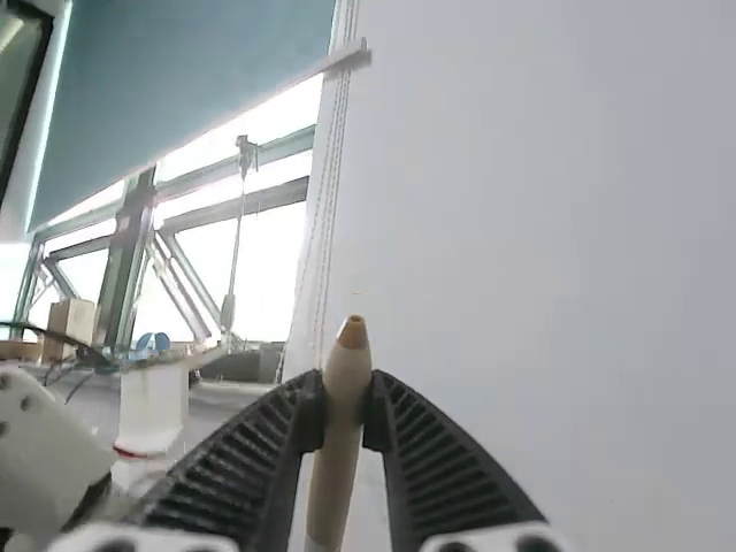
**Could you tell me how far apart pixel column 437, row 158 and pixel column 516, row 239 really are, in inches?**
About 6.2 in

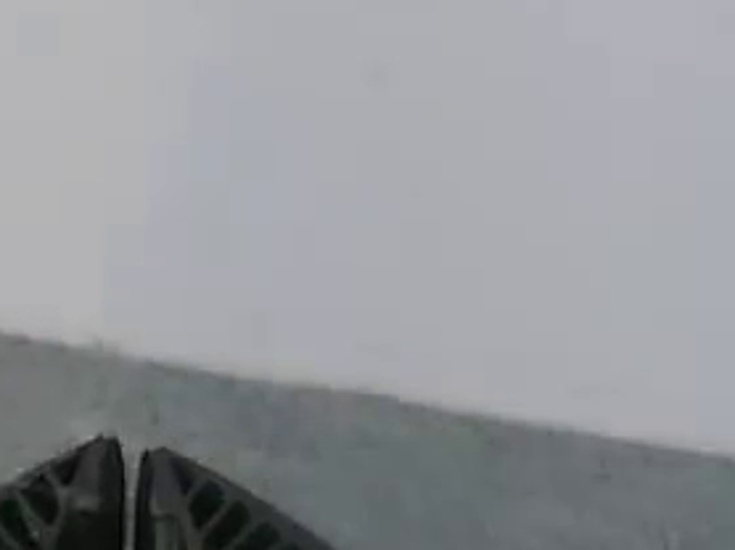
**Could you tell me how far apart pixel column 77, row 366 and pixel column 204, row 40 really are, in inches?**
About 5.7 in

